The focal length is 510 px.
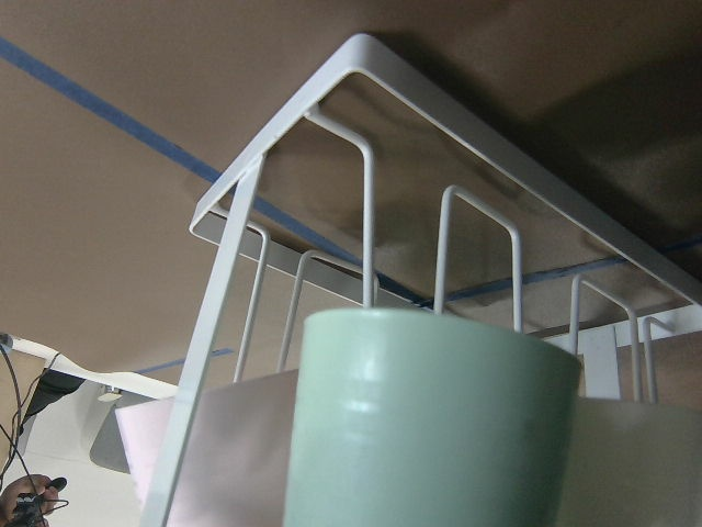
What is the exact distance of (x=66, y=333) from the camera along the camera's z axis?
0.462 m

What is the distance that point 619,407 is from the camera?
0.147 m

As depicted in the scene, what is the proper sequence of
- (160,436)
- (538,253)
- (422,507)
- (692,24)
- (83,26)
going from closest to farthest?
(422,507) < (692,24) < (83,26) < (160,436) < (538,253)

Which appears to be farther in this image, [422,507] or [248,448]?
[248,448]

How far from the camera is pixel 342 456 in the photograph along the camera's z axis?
11.1cm

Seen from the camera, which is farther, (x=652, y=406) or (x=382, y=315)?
(x=652, y=406)

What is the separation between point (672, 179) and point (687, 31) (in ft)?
0.211

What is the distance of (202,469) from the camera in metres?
0.178

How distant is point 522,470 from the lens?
108 millimetres

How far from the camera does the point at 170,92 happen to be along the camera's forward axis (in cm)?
17.8

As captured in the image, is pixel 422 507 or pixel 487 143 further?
pixel 487 143

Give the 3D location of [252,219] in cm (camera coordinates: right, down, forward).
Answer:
(-4.8, -2.3, 24.6)

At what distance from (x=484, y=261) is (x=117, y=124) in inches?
6.86

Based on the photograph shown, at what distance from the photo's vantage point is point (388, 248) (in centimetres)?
25.3

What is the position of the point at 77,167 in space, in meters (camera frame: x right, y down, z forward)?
(-0.122, -0.044, 0.226)

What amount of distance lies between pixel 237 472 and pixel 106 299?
0.237 metres

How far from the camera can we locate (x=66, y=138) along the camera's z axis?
0.685 ft

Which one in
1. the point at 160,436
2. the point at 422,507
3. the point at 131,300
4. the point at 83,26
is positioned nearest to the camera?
the point at 422,507

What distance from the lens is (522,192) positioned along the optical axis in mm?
201

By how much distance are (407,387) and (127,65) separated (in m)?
0.140

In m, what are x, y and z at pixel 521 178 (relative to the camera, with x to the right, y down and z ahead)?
(0.058, -0.030, 0.173)

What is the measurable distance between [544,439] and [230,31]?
140 mm

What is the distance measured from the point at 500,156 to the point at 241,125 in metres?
0.093
